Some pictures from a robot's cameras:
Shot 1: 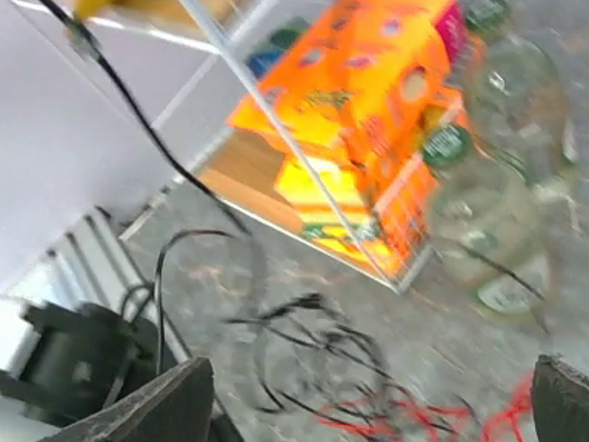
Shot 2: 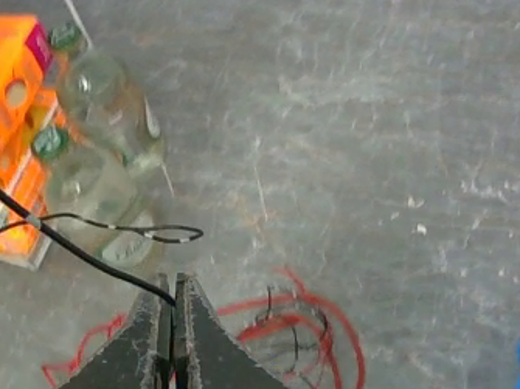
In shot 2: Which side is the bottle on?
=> left
